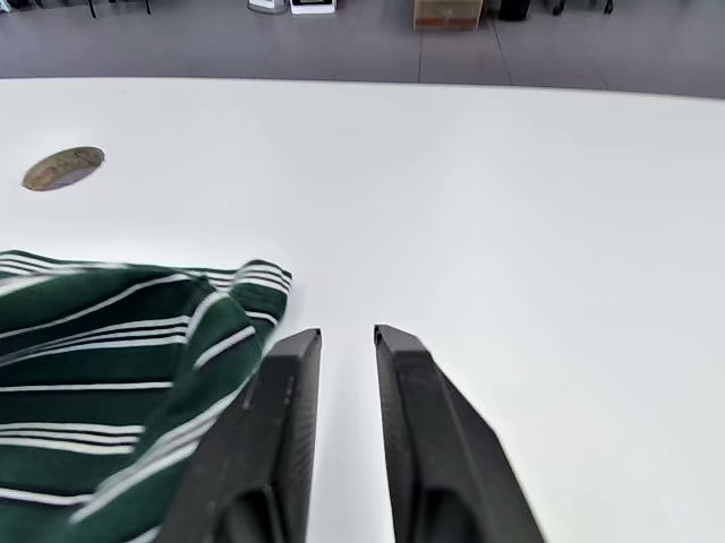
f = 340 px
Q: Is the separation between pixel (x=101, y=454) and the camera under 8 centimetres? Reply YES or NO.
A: NO
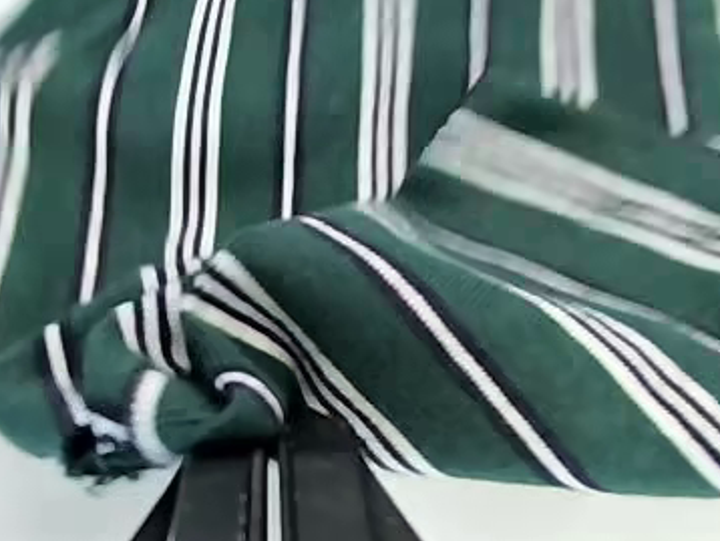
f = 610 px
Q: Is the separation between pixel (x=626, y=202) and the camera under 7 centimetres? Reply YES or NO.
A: NO
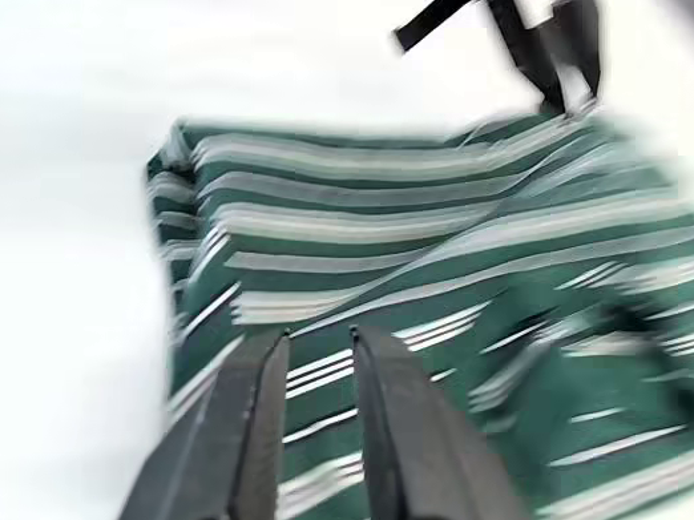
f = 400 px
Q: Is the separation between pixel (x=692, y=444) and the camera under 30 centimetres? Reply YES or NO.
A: YES
